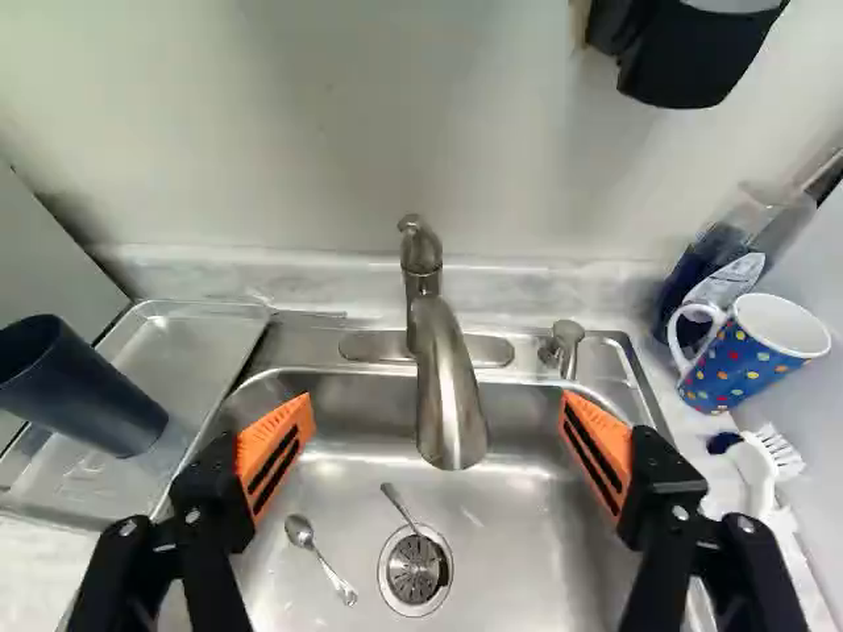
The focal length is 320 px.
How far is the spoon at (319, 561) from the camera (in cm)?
47.3
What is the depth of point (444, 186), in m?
0.399
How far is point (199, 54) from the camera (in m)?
0.311
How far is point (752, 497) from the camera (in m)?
0.329
